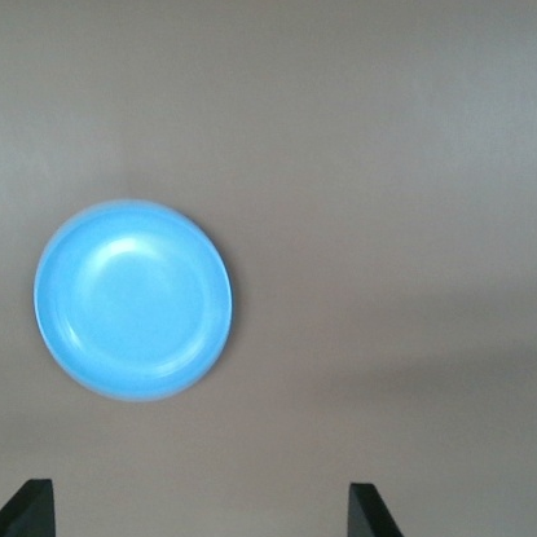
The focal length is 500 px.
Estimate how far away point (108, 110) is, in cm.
49.8
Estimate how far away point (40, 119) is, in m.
0.500
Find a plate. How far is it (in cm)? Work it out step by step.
Pixel: (133, 295)
Opposite edges: (34, 300), (232, 300)
Size in the image = 232 - 34 = 198 px
Actual size ≈ 20.2 cm
Depth = focal length × actual size / size in the image = 500 × 20.2 / 198 = 51.0 cm
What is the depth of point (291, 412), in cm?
55.1
